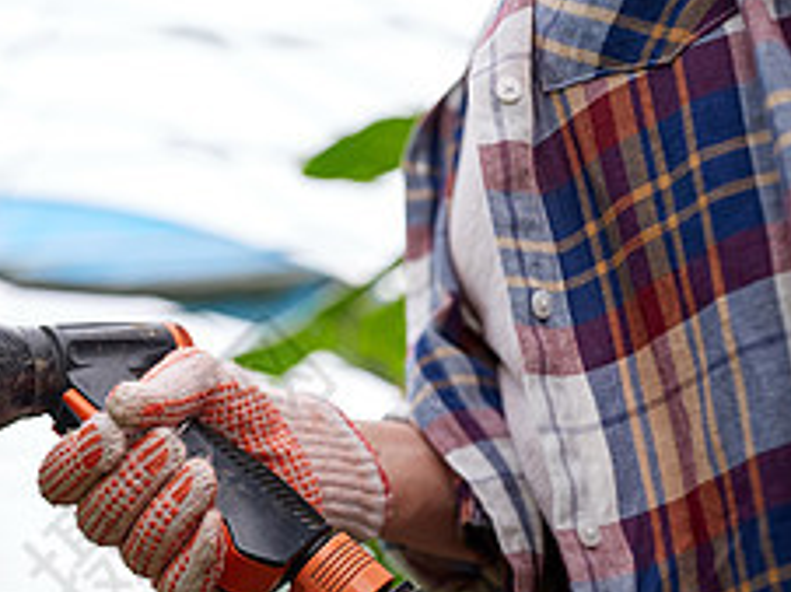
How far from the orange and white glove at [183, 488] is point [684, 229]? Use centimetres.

Close to 23.0 cm.

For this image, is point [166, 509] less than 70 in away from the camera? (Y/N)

Y

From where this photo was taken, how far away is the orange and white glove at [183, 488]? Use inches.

42.6 in.

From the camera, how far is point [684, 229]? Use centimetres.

About 108.1 cm from the camera.

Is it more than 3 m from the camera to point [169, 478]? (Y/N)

N

